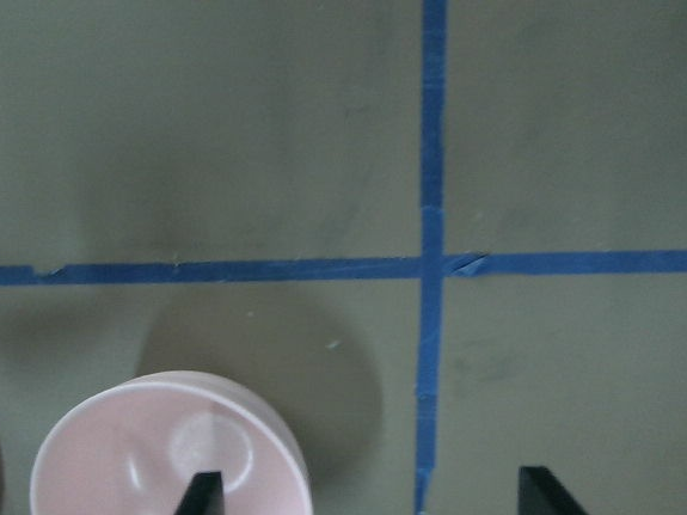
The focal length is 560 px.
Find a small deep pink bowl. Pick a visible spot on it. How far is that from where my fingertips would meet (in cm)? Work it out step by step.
Where the fingertips would meet: at (368, 488), depth ≈ 16.0 cm
Small deep pink bowl: at (116, 465), depth ≈ 26.9 cm
Ahead = object depth - fingertip depth = 26.9 - 16.0 = 10.9 cm
Right of the fingertips ≈ -11.4 cm
Down from the fingertips ≈ 2.8 cm
Distance = √(ahead² + right² + down²) = √(10.9² + (-11.4)² + 2.8²) = 16.0 cm
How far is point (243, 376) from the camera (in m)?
0.269
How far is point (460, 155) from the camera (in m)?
0.236
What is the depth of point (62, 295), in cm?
26.7
